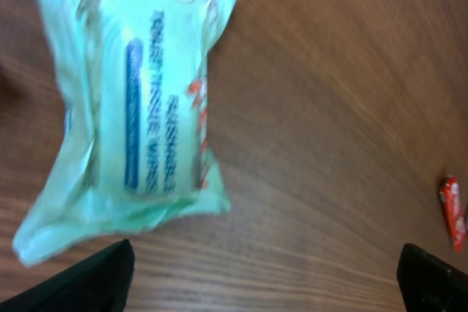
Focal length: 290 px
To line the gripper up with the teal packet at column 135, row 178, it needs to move 4.5 cm left.
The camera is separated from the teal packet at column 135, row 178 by 9.9 cm.
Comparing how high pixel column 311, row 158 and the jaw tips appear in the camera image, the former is higher.
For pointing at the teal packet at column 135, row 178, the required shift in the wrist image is up.
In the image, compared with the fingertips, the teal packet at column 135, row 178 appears higher.
